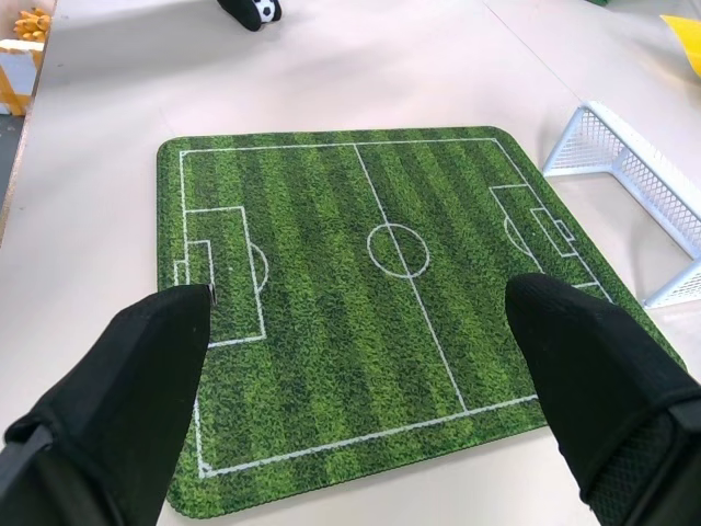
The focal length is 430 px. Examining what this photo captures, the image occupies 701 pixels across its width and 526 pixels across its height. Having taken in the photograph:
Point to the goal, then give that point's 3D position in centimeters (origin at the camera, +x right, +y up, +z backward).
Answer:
(634, 186), at (20.0, 5.1, -29.5)

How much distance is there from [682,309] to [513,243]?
0.325ft

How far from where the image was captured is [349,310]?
0.202 metres

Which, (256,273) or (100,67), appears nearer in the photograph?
(256,273)

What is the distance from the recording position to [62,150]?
24.1cm

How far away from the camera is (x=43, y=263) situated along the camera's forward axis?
0.644 ft

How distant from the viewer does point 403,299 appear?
0.211 meters

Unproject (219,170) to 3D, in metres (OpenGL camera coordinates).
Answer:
(-0.072, 0.052, -0.248)

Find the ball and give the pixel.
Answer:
(265, 12)

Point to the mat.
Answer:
[328,285]

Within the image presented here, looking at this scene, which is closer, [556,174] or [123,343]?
[123,343]

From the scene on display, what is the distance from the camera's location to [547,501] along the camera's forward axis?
16.3 centimetres

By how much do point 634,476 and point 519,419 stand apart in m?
0.126

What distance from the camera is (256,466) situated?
0.156m

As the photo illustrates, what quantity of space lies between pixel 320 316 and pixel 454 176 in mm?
137

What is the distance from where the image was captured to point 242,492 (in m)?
0.150

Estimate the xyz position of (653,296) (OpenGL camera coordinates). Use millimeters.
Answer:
(169, -19, -234)

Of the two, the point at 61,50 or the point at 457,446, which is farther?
the point at 61,50

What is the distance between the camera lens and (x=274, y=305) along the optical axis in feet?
0.651

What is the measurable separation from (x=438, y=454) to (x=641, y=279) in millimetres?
170
